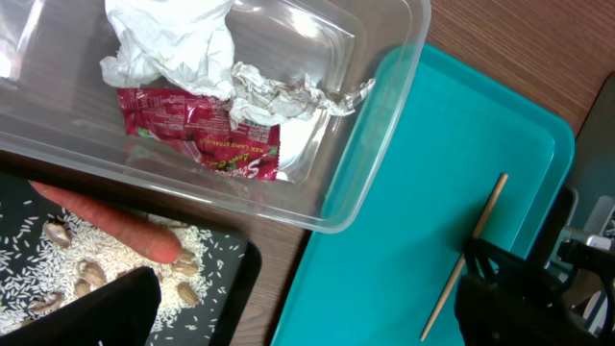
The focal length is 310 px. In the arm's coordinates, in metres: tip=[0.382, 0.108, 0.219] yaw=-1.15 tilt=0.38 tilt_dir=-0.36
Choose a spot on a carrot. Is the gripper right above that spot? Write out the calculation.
Carrot: at (148, 238)
Where the gripper would land: (249, 174)
Offset right in the picture ~ -0.086 m
Offset up in the picture ~ -0.057 m
Picture right, in the arm's axes = (cos(yaw), sin(yaw)) = (cos(-1.15), sin(-1.15)) = (0.408, -0.913)
Picture up, in the arm's axes = (-sin(yaw), cos(yaw)) = (0.913, 0.408)
Move = offset right * picture right + offset up * picture up = -0.086 * (0.408, -0.913) + (-0.057) * (0.913, 0.408) = (-0.087, 0.055) m
Goal = tip + move = (0.382, 0.108) + (-0.087, 0.055) = (0.295, 0.163) m
Distance to move = sqrt((-0.087)**2 + 0.055**2) = 0.103 m
Lined up (within 0.02 m)? 0.103 >= 0.02, so no
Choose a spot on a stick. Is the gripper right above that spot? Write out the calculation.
Stick: at (503, 179)
Where the gripper would land: (249, 174)
Offset right in the picture ~ 0.318 m
Offset up in the picture ~ -0.025 m
Picture right, in the arm's axes = (cos(yaw), sin(yaw)) = (cos(-1.15), sin(-1.15)) = (0.408, -0.913)
Picture up, in the arm's axes = (-sin(yaw), cos(yaw)) = (0.913, 0.408)
Move = offset right * picture right + offset up * picture up = 0.318 * (0.408, -0.913) + (-0.025) * (0.913, 0.408) = (0.107, -0.301) m
Goal = tip + move = (0.382, 0.108) + (0.107, -0.301) = (0.489, -0.193) m
Distance to move = sqrt(0.107**2 + (-0.301)**2) = 0.319 m
Lined up (within 0.02 m)? 0.319 >= 0.02, so no
